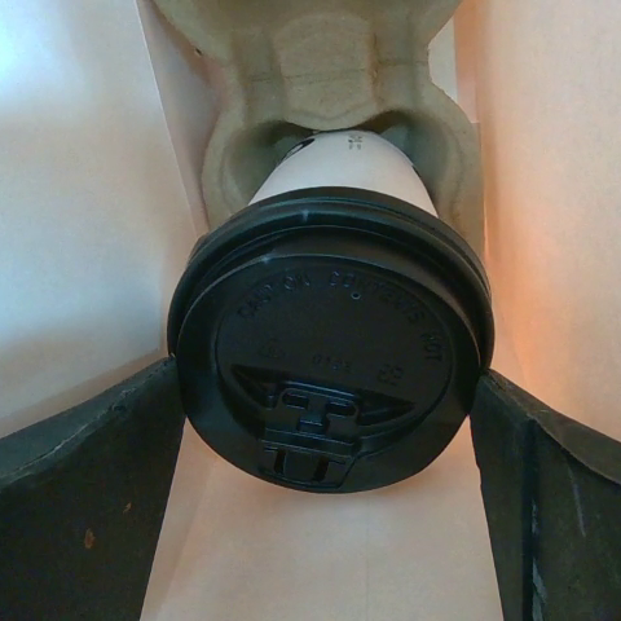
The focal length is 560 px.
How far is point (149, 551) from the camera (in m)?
0.12
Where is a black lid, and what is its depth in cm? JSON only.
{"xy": [329, 317], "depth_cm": 12.8}
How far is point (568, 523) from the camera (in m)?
0.08
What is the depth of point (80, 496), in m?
0.09
